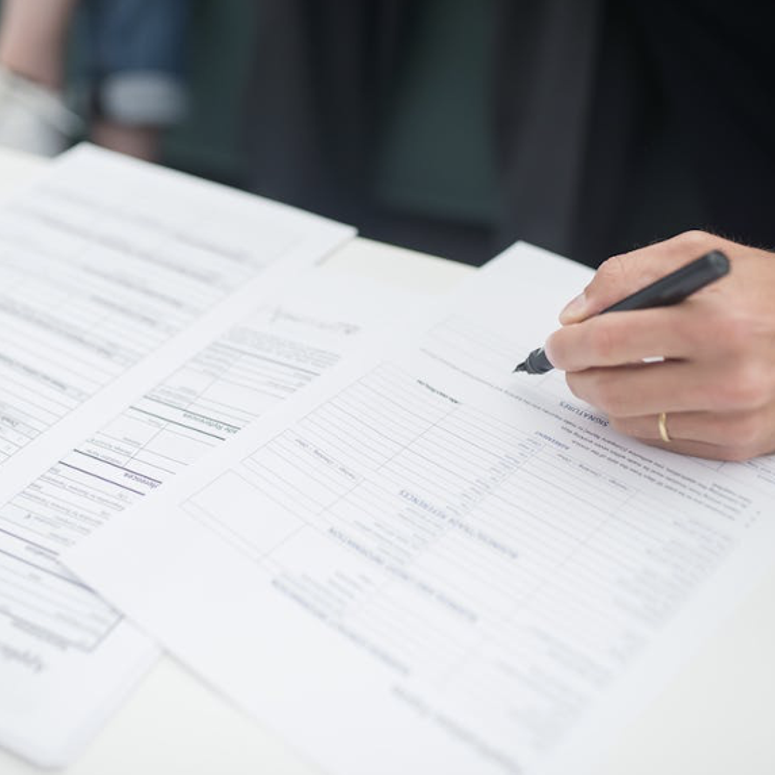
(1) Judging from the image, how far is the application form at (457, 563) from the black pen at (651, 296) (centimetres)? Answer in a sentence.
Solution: Between the application form at (457, 563) and the black pen at (651, 296), the distance is 13.4 centimetres.
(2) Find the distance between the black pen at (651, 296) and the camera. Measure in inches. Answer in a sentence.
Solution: From the lens, the black pen at (651, 296) is about 18.2 inches away.
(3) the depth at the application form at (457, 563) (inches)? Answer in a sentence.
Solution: The distance between the lens and the application form at (457, 563) is 17.4 inches.
